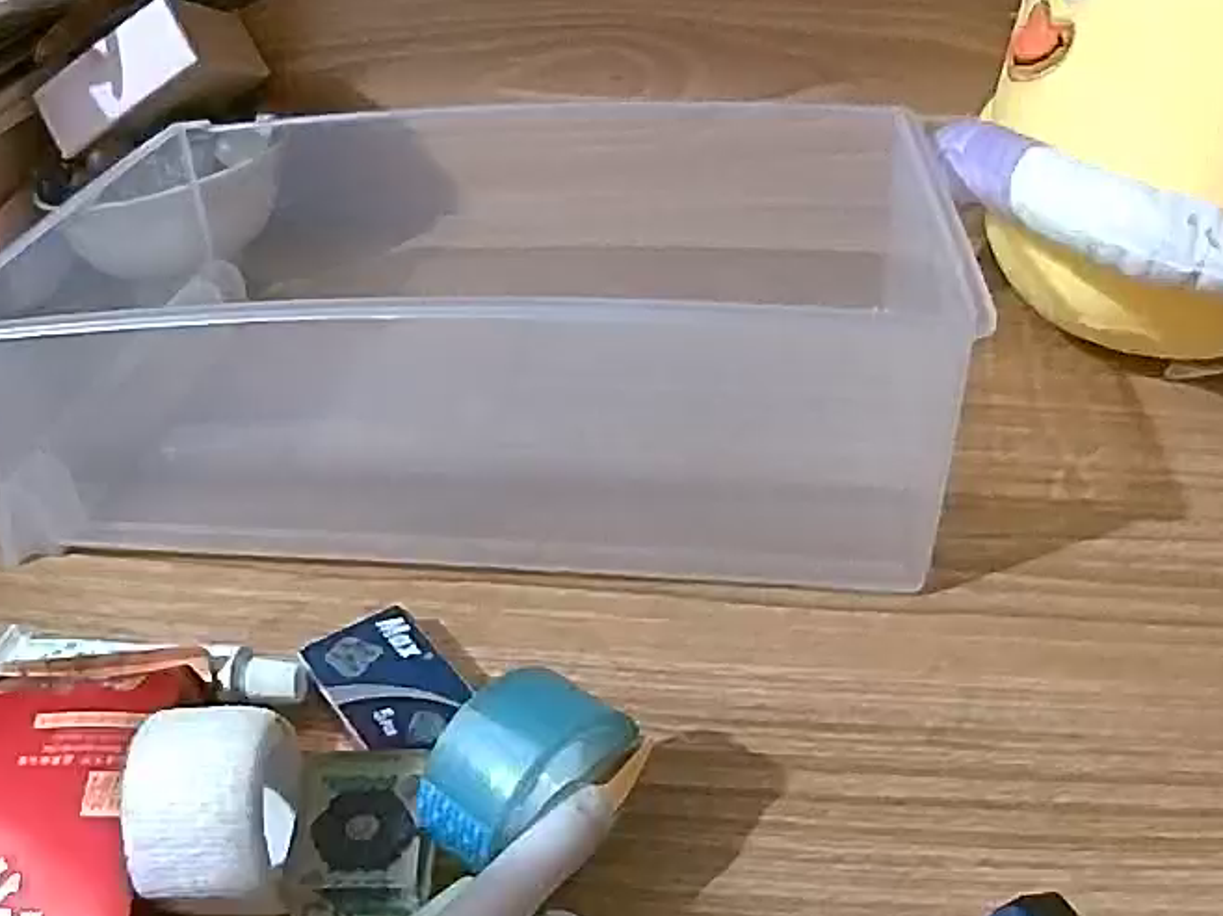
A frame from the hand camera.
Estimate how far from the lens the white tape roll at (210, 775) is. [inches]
About 7.6 in.
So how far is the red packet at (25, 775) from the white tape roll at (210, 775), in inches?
About 1.9 in.
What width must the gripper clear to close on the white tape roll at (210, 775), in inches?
About 1.3 in.
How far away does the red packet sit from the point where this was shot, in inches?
About 8.4 in.
